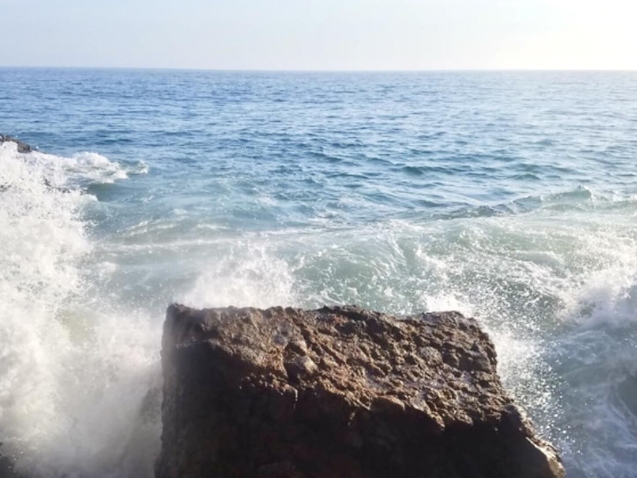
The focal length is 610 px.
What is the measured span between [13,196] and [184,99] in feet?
105

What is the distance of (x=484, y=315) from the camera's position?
7.26 meters

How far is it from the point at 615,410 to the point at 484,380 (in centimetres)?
209

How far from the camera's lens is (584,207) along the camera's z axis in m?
12.1

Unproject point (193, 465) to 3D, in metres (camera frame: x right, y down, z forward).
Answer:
(-0.79, 1.43, 3.85)

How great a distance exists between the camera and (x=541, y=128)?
25.7 metres

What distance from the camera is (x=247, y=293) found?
7428mm

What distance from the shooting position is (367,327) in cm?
487

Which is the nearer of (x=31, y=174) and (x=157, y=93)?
(x=31, y=174)

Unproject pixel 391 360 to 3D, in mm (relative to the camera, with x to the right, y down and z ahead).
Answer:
(550, 912, 4567)

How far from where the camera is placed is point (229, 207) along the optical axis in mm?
11841

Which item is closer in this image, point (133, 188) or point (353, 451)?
point (353, 451)

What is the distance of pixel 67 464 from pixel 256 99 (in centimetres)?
3901

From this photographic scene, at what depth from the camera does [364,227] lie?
35.7 ft

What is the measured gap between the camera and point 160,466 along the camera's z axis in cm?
417

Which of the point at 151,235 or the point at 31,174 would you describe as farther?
the point at 31,174

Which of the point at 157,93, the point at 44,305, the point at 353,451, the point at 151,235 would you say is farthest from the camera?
the point at 157,93

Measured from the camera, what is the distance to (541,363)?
636 centimetres

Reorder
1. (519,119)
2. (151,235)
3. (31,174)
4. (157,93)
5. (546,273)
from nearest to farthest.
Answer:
(546,273), (151,235), (31,174), (519,119), (157,93)

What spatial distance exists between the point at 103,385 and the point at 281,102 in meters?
35.1

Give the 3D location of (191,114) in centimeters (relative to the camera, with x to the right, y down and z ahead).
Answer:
(-636, -625, 3052)

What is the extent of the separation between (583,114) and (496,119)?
207 inches

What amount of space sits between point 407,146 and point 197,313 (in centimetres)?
1735
